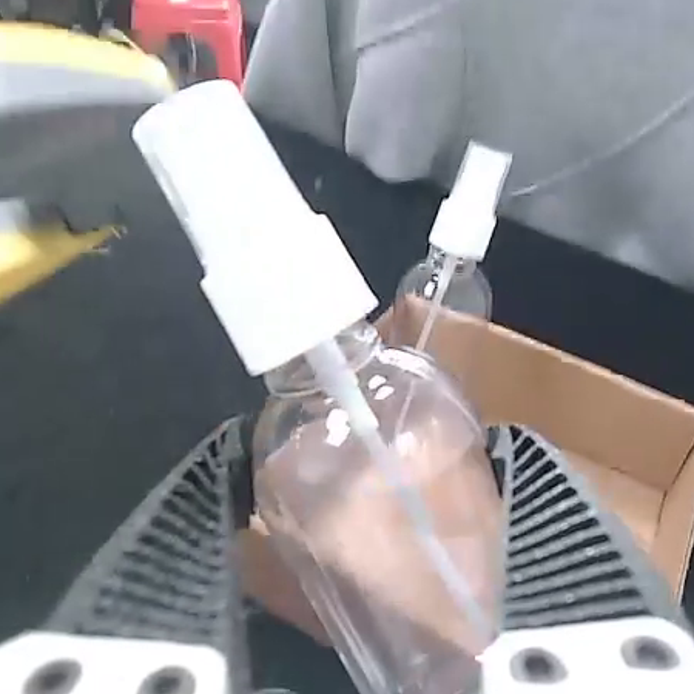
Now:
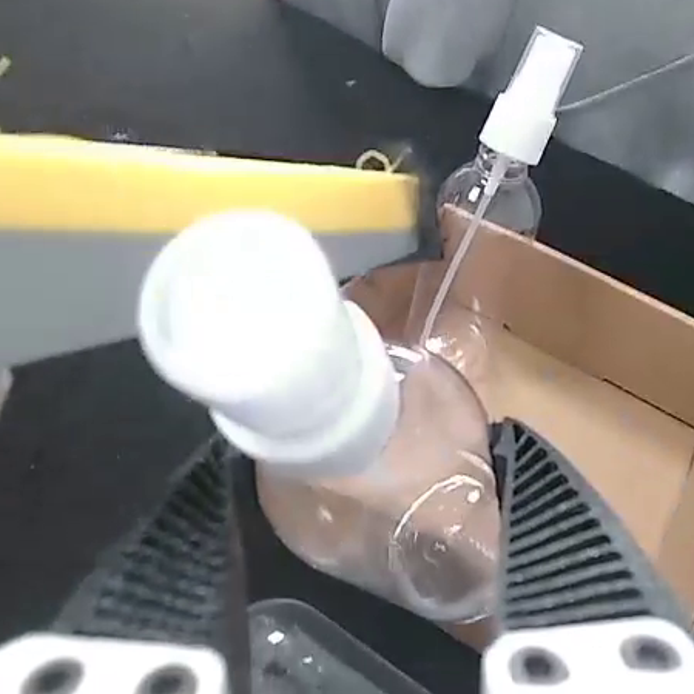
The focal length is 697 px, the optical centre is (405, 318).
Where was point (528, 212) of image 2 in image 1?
[480, 299]
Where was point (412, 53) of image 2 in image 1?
[373, 153]
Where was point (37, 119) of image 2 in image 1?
hidden
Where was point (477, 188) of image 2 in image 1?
[431, 283]
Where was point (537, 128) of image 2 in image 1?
[479, 230]
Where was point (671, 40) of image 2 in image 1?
[607, 129]
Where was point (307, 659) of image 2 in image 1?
out of view
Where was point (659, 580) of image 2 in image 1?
on the gripper
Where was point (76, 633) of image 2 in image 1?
on the gripper
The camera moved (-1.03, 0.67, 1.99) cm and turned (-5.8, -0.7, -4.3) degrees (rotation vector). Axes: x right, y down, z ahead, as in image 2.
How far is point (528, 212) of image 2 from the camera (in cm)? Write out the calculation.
Same point in image 1: (480, 299)
Lens distortion: small
Corrected for the turn = (480, 299) rotated by (5.8, 0.7, 4.3) degrees = (493, 234)
Parallax in x = 493 - 528 = -35 px
Pixels from centre = 493 - 405 = 88 px
Depth = (focal length * move right - pixels from centre * move ahead) / parallax = (697 * (-1.03) - 88 * 1.99) / (-35) = (-717.91 - 175.12) / (-35) = -893.03 / (-35) = 25.5 cm
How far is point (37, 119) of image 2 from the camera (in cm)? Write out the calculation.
Same point in image 1: hidden, so can't triangulate
Depth by eye ~ 37.4 cm
